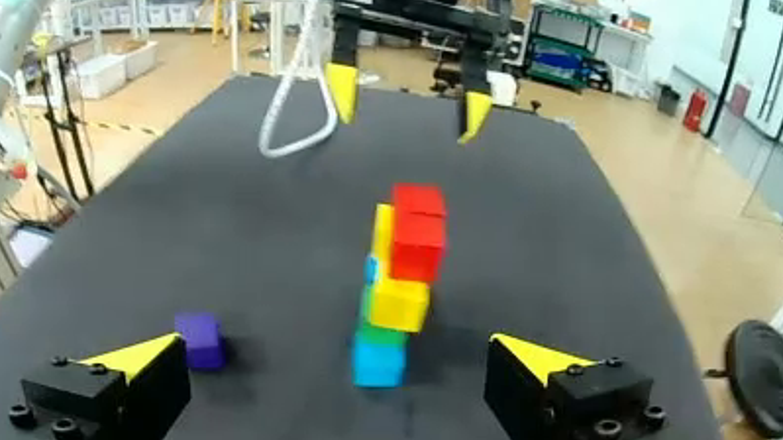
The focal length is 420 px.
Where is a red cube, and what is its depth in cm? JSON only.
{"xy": [420, 238], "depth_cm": 23.6}
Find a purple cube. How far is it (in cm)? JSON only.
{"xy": [197, 327], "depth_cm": 27.1}
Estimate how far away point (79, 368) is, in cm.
6.8
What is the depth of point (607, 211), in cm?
48.9
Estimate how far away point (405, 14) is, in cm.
31.1
